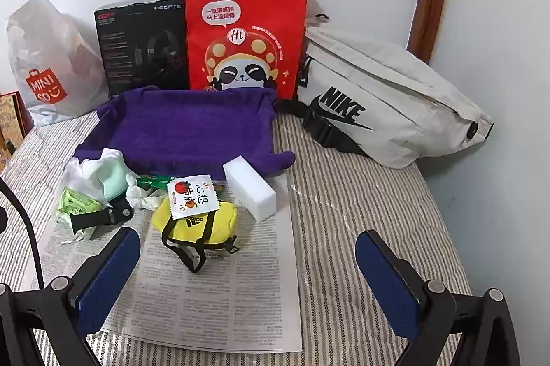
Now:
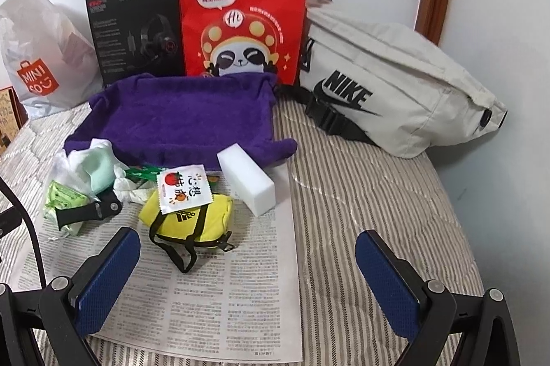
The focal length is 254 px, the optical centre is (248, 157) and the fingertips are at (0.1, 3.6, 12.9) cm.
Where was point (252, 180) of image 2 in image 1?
[254, 189]
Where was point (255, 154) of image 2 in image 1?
[257, 166]
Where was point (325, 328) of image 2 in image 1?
[322, 321]
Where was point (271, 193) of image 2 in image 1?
[273, 200]
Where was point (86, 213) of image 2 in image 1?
[99, 218]
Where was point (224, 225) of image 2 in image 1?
[230, 229]
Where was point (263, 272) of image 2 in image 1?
[265, 272]
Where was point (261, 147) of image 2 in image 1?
[262, 159]
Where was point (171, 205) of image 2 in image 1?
[181, 211]
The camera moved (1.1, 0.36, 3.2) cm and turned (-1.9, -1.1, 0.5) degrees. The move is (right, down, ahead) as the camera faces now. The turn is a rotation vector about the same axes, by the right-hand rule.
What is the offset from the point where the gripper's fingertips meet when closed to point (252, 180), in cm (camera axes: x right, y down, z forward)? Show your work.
In image 1: (254, 189)
Lens distortion: small
Corrected for the turn = (254, 189) rotated by (1.9, 1.1, -0.5) degrees = (259, 180)
Shift in x = 259 - 252 = 7 px, too small to triangulate
Depth ~ 27.9 cm
Right of the camera = (x - centre x) * depth / focal length = (252 - 248) * 27.9 / 254 = 0.4 cm
Down from the camera = (y - centre y) * depth / focal length = (180 - 157) * 27.9 / 254 = 2.5 cm
Offset = (right, down, depth) - fingertips = (0.4, 2.5, 27.9) - (0.1, 3.6, 12.9) = (0.3, -1.1, 15.0) cm
Is that point where the fingertips would close? no
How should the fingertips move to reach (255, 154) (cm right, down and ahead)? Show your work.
In image 1: (257, 166)
Lens distortion: small
Corrected for the turn = (257, 166) rotated by (1.9, 1.1, -0.5) degrees = (262, 157)
Shift in x = 262 - 255 = 7 px, too small to triangulate
Depth ~ 34.0 cm
Right of the camera = (x - centre x) * depth / focal length = (255 - 248) * 34.0 / 254 = 0.9 cm
Down from the camera = (y - centre y) * depth / focal length = (154 - 157) * 34.0 / 254 = -0.4 cm
Offset = (right, down, depth) - fingertips = (0.9, -0.4, 34.0) - (0.1, 3.6, 12.9) = (0.8, -4.0, 21.1) cm
Is that point where the fingertips would close? no
